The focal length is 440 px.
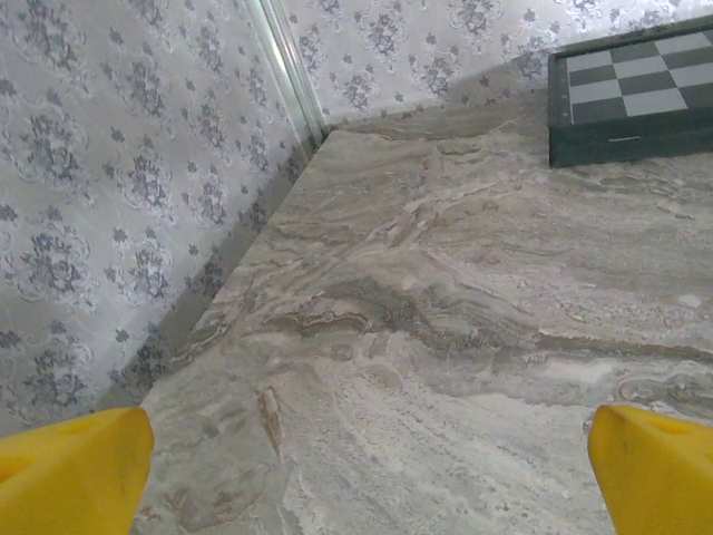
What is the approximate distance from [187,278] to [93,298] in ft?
0.343

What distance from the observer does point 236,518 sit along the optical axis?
23.4cm

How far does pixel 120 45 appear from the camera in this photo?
1.255 ft

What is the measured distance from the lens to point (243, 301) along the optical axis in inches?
14.96

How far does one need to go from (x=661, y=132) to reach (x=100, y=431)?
413 mm

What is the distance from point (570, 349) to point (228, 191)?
15.93 inches

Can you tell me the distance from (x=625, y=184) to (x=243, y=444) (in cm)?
34.4

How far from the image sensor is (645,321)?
251 millimetres

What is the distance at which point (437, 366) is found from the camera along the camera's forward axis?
0.889 ft

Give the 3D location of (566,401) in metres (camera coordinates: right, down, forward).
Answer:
(0.108, 0.071, 0.230)

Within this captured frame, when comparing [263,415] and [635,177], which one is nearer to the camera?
[263,415]

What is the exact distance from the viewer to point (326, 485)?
23.4 centimetres

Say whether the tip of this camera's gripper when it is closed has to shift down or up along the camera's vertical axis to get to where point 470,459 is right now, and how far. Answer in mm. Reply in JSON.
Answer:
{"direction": "down", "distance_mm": 62}

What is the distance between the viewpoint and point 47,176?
1.058 feet

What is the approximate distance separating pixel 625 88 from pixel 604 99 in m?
0.025

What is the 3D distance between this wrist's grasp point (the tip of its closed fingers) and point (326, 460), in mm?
169

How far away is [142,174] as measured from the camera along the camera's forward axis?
40.0 cm

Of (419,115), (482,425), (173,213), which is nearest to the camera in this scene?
(482,425)

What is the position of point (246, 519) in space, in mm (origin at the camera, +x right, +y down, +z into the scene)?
(-62, 134, 232)

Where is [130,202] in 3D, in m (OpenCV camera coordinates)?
(-0.206, -0.059, 0.388)

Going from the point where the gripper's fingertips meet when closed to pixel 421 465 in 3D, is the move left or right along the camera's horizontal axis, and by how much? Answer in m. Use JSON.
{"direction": "right", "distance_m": 0.030}

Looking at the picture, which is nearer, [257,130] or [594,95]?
[594,95]

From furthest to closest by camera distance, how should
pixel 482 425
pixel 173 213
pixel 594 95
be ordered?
pixel 173 213
pixel 594 95
pixel 482 425

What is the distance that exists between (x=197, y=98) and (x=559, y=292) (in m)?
0.408

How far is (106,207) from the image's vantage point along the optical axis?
366mm

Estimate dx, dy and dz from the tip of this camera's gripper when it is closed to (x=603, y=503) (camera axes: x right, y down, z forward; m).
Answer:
(0.105, 0.068, 0.098)

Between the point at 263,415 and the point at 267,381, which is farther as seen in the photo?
the point at 267,381
